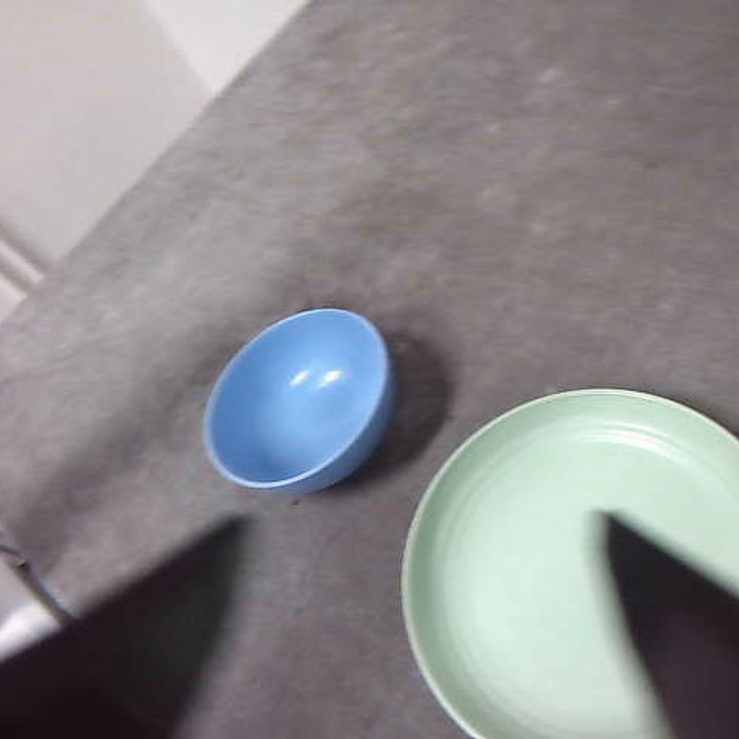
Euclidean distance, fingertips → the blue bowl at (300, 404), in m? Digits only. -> 0.396
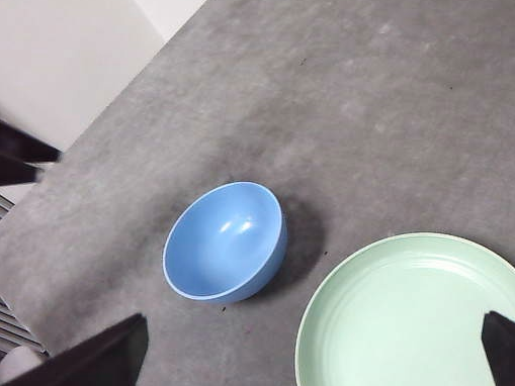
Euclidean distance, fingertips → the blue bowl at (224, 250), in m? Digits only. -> 0.395
